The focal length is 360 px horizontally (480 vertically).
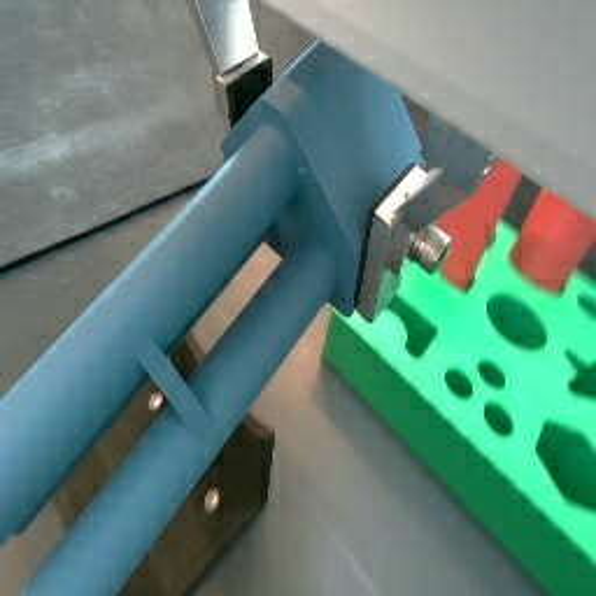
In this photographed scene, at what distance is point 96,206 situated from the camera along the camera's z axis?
0.389 meters

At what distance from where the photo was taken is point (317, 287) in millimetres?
134

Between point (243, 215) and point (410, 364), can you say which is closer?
point (243, 215)

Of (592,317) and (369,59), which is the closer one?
(369,59)

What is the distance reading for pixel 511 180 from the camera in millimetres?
275

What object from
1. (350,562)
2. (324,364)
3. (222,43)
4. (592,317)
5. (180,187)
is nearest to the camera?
(222,43)

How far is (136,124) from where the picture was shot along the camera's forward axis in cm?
42.0

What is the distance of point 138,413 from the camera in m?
0.278

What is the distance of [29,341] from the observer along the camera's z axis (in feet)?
1.014

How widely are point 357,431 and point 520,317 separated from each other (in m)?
0.182

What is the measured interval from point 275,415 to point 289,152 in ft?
0.691

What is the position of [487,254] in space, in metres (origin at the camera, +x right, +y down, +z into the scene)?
(0.202, -0.033, 0.371)

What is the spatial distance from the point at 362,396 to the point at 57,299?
289 millimetres

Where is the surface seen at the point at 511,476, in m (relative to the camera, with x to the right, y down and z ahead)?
(0.145, 0.089, 0.238)

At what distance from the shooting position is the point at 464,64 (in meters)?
0.062

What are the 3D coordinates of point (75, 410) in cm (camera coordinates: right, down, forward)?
(-5.6, 2.2, 9.3)

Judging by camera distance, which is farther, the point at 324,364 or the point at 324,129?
the point at 324,364

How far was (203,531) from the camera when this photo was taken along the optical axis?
0.239 m

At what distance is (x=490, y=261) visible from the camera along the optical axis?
0.365 m

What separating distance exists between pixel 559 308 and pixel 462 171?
0.322 metres

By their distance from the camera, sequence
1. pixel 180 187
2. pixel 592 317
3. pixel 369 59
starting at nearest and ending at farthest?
pixel 369 59, pixel 592 317, pixel 180 187

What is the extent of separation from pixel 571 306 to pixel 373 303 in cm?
31.7

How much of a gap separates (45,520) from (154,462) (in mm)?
191
